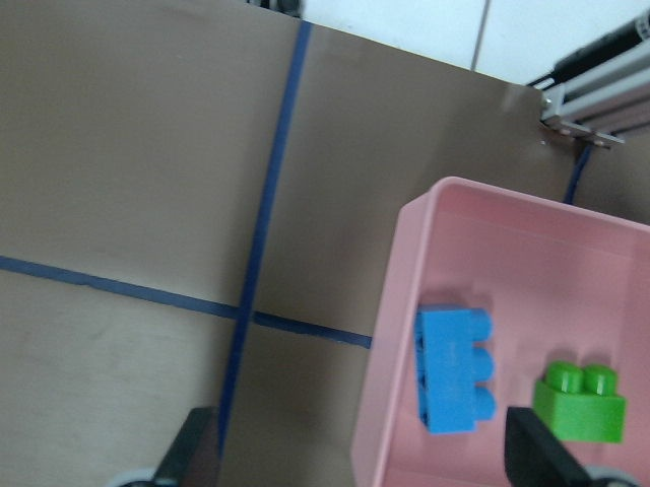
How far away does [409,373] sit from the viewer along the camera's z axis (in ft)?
1.283

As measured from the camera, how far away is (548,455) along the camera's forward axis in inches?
4.60

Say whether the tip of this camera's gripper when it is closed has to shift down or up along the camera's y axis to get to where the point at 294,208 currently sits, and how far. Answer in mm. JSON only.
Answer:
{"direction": "up", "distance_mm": 87}

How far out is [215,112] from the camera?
0.368 meters

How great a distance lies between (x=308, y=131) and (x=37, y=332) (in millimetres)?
261

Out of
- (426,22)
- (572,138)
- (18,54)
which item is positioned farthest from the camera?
(426,22)

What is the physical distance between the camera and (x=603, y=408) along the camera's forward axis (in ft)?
1.228

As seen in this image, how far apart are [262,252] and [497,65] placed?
277mm

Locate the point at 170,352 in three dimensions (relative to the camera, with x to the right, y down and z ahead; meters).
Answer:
(-0.124, 0.085, 0.372)

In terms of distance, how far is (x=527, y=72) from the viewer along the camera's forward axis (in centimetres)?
43.7

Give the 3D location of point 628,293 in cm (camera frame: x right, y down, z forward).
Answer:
(26.2, 4.2, 40.9)

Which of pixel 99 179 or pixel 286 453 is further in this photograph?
pixel 286 453

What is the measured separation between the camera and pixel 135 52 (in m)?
0.359

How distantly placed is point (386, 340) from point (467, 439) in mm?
144

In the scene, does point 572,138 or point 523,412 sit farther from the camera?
point 572,138

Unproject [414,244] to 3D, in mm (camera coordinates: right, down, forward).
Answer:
(56, -1, 302)

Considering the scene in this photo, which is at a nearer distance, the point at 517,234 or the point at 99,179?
the point at 99,179

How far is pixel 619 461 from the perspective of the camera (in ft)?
1.369

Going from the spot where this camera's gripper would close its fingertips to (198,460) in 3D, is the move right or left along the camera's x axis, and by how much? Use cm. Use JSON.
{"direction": "left", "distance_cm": 4.6}

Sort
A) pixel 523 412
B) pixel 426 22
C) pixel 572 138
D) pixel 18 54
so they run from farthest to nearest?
pixel 426 22 → pixel 572 138 → pixel 18 54 → pixel 523 412

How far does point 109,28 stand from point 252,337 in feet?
0.859

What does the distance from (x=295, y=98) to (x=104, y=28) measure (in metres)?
0.152

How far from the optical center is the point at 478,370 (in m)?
0.367

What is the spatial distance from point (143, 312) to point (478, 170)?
294mm

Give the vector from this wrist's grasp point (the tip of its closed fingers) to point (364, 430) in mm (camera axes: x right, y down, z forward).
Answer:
(15, 82, 193)

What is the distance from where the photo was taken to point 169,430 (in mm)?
375

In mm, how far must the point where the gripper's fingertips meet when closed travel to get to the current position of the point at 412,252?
159
